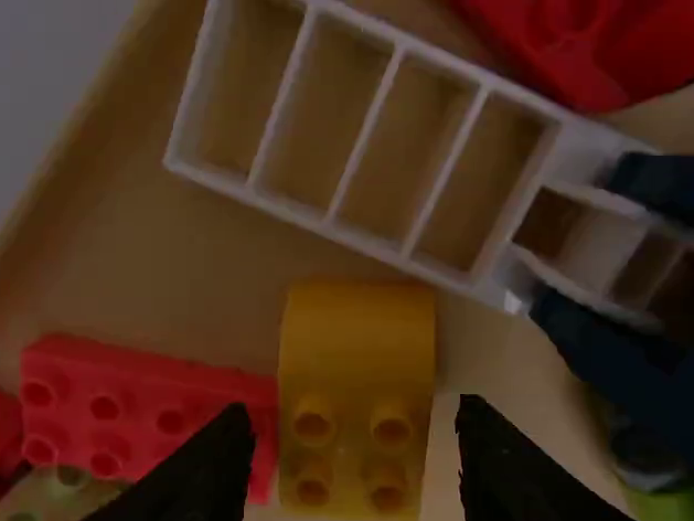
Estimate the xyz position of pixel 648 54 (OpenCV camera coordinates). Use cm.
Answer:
(4.4, -3.0, 6.2)

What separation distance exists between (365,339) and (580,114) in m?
0.06

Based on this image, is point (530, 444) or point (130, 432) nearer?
point (530, 444)

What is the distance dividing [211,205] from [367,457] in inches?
2.54

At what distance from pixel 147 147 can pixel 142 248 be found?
0.02 meters

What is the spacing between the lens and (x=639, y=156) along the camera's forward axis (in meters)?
0.07

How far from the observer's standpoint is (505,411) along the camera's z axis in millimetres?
108

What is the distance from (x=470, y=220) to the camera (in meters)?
0.09

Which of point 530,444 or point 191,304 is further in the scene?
point 191,304

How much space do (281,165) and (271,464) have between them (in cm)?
7.1

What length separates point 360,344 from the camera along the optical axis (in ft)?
0.29

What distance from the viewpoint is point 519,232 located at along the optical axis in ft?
0.28

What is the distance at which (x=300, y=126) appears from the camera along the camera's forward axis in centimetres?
8.9

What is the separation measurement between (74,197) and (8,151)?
0.76 inches

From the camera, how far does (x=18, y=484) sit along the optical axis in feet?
0.35

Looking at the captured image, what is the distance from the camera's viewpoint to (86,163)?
97 mm

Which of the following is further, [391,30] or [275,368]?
[275,368]

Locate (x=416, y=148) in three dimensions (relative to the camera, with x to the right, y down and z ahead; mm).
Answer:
(14, -23, 88)

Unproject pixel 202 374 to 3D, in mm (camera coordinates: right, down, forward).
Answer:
(-35, 28, 106)

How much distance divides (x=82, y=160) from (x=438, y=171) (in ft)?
0.26

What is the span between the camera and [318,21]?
7.7 cm
